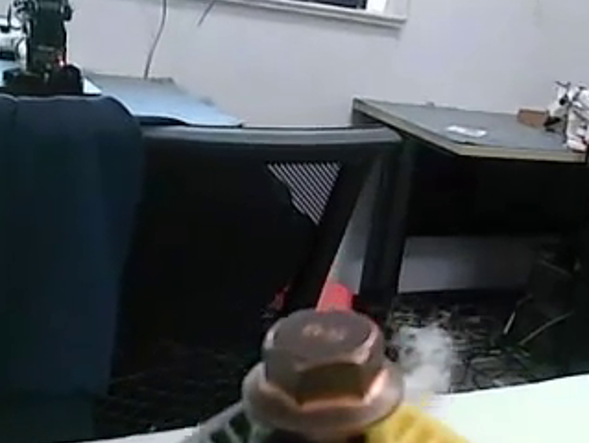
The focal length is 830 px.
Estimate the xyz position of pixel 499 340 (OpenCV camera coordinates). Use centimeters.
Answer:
(67.2, 39.1, 268.3)

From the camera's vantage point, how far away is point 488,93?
9.641 feet

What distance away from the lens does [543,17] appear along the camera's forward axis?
9.592 feet

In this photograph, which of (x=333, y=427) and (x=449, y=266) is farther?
(x=449, y=266)

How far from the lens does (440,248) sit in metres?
2.902

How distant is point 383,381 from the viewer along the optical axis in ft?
0.370

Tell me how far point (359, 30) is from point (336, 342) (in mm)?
2676

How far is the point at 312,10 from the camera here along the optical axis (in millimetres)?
2627

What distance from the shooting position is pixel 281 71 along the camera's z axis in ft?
8.705

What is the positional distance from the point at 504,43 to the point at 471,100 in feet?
0.759

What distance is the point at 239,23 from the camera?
2.562m

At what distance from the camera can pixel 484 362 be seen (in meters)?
2.502

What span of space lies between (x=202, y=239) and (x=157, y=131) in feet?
0.483

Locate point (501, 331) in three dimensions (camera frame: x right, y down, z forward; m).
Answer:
(0.696, 0.370, 2.753)

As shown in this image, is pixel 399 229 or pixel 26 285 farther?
pixel 399 229

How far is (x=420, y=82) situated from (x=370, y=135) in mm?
2136

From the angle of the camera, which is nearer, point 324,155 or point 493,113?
point 324,155

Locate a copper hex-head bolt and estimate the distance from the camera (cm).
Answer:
(324, 373), 10.6 cm
